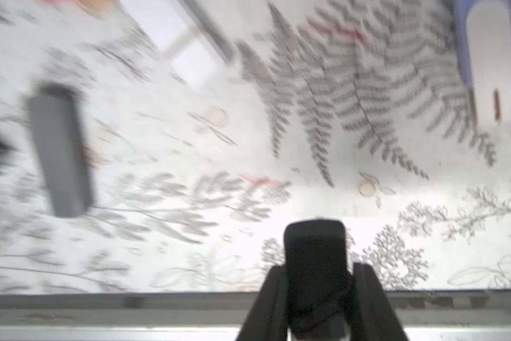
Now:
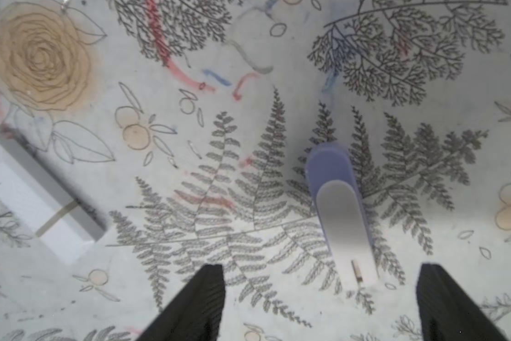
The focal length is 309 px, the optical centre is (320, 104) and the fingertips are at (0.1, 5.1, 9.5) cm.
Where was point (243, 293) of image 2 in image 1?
[364, 139]
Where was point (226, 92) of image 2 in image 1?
out of view
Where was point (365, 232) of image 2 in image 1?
out of view
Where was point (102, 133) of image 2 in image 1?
out of view
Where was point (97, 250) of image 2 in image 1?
[218, 86]
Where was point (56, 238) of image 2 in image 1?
[184, 61]
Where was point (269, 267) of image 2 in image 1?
[394, 110]
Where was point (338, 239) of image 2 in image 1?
[486, 63]
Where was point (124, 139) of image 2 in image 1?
out of view
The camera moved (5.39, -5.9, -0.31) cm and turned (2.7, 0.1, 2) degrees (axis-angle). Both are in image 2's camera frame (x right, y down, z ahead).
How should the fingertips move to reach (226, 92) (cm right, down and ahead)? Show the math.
Same point in image 1: out of view, so can't triangulate
Depth by eye ≈ 11.9 cm
Right of the camera = (x − centre x) × depth / focal length = (226 − 320) × 11.9 / 309 = -3.6 cm
Down from the camera = (y − centre y) × depth / focal length = (92 − 104) × 11.9 / 309 = -0.5 cm
Offset = (right, down, depth) − fingertips = (-3.6, -0.5, 11.9) − (0.1, 5.1, 9.5) = (-3.7, -5.6, 2.4) cm
Is that point where the fingertips would close? no
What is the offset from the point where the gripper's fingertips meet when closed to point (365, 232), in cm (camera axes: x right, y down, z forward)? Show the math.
Same point in image 1: out of view, so can't triangulate
Depth by eye ≈ 12.0 cm
Right of the camera ≈ 1.8 cm
Down from the camera ≈ 4.6 cm
Offset = (right, down, depth) − fingertips = (1.8, 4.6, 12.0) − (0.1, 5.1, 9.5) = (1.7, -0.5, 2.5) cm
Is that point where the fingertips would close? no
